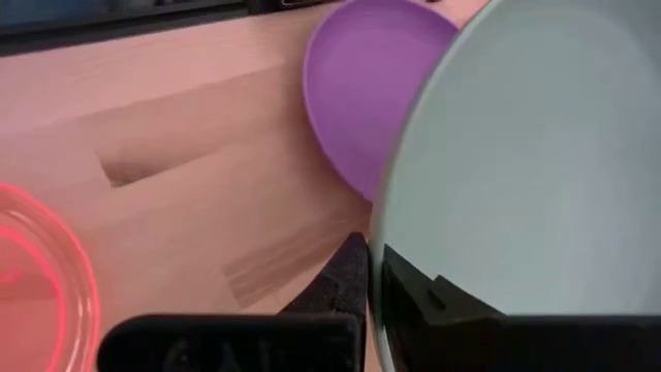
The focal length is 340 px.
What is the depth value of the spot at pixel (567,147)?

About 14.4 cm.

i need the depth for the spot at pixel (166,162)

About 20.1 cm.

Is the spot at pixel (368,122) in excess of 60 cm from the lens? Write 1 for yes and 0 for no.

0

